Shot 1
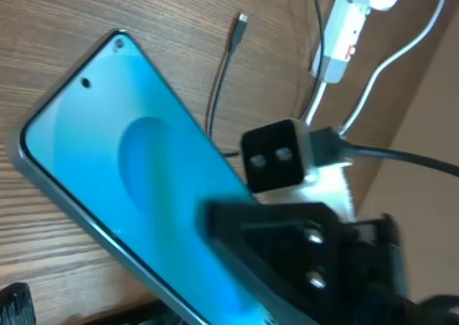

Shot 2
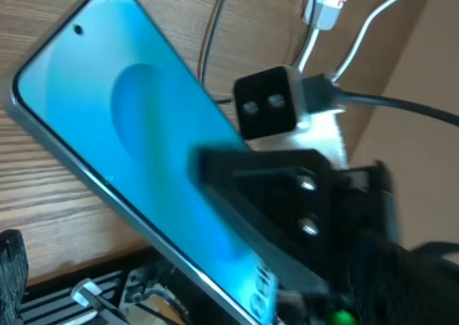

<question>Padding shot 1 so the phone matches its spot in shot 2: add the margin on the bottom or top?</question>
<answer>bottom</answer>
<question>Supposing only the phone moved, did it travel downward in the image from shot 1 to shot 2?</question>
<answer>no</answer>
